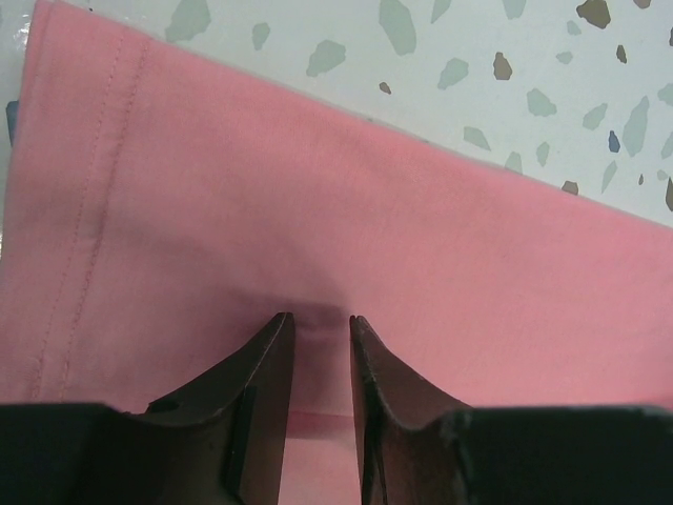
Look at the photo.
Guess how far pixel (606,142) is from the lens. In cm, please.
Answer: Measured from the camera, pixel (606,142) is 18.8 centimeters away.
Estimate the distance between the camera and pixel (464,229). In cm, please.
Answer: The distance from the camera to pixel (464,229) comes out to 17.1 centimeters.
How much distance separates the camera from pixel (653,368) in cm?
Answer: The depth of pixel (653,368) is 23.7 centimeters.
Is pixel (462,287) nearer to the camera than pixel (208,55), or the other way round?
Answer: Between pixel (462,287) and pixel (208,55), the nearer to the camera turns out to be pixel (208,55).
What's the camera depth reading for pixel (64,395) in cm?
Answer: The camera is separated from pixel (64,395) by 13.1 centimeters.
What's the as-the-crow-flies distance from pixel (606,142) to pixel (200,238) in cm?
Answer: As the crow flies, pixel (606,142) to pixel (200,238) is 18.4 centimeters.
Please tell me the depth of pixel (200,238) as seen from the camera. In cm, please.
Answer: The z-distance from the camera to pixel (200,238) is 13.5 centimeters.
